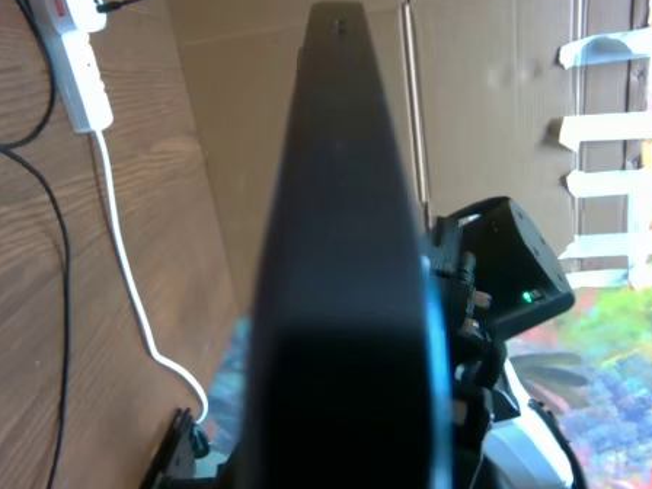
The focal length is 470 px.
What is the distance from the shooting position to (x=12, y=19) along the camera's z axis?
43.9 cm

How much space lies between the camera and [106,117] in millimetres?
545

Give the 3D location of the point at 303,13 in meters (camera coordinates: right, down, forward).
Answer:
(-0.042, -0.424, 0.859)

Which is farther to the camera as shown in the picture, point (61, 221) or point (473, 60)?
point (473, 60)

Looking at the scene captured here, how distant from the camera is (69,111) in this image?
509 mm

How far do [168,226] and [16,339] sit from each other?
0.365 m

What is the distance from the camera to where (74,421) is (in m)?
0.460

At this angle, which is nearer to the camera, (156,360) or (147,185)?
(156,360)

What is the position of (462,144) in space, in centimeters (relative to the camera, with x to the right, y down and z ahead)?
(26.1, -19.3, 92.3)

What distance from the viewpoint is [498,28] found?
84.4 centimetres

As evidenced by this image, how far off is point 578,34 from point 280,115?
1.807ft

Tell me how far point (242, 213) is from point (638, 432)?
101.6cm

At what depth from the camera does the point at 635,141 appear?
89.1cm

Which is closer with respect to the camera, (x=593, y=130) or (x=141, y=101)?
(x=141, y=101)

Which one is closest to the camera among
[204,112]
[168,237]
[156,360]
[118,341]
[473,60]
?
[118,341]

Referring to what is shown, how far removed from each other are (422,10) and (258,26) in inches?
11.82

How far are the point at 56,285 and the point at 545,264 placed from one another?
43.6 centimetres

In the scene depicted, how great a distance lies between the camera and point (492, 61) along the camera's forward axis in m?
0.864

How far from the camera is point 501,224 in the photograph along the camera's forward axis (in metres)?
0.254

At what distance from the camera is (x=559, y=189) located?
36.83 inches

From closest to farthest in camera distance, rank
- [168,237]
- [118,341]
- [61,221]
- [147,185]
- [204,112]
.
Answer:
[61,221] → [118,341] → [147,185] → [168,237] → [204,112]

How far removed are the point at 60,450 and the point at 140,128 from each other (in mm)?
446

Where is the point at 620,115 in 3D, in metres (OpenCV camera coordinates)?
(0.534, -0.234, 0.877)
